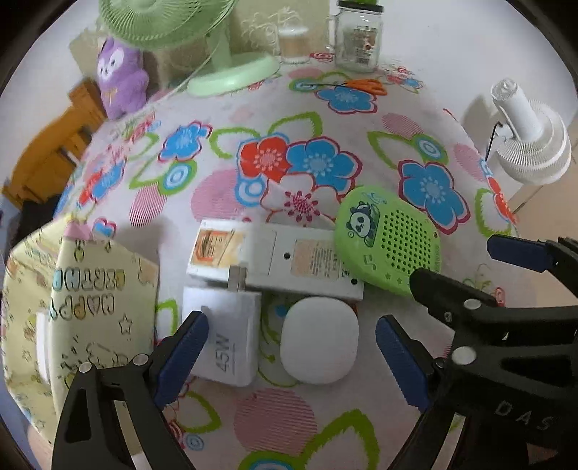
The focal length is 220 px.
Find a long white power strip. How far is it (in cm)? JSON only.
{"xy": [300, 260], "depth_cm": 14.1}
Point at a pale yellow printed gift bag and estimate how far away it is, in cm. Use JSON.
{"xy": [109, 283], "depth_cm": 10.4}
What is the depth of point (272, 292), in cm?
15.4
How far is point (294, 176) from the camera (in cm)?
19.1
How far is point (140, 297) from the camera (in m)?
0.136
